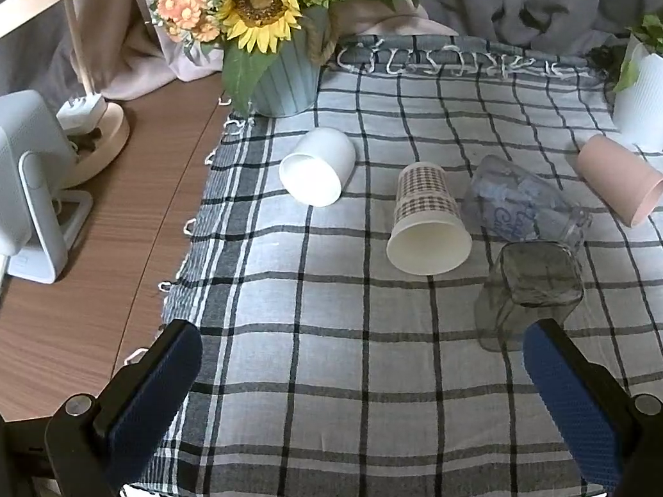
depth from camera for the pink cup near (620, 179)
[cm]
Looks like 38.2 centimeters.
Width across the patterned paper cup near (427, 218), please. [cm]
Best guess: 6.4 centimeters.
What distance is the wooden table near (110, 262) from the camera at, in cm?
Looks like 38.1 centimeters.
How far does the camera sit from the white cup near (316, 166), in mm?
389 millimeters from the camera.
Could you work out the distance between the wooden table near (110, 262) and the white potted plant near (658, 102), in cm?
It comes to 74.5 centimeters.
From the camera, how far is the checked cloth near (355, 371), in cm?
Somewhere near 30.7 centimeters.
